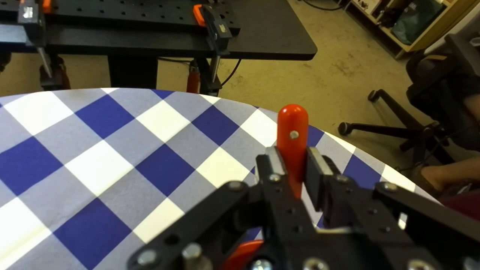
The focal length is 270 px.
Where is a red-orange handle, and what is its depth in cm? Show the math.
Location: (292, 128)
Edge pixels: (279, 150), (306, 151)
Size in pixels = √((306 - 279)² + (151 - 150)²) = 27 px
True size ≈ 1.6 cm
Depth = focal length × true size / size in pixels = 270 × 1.6 / 27 = 16.0 cm
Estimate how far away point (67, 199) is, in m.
0.235
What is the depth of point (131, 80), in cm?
48.2
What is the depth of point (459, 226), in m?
0.098
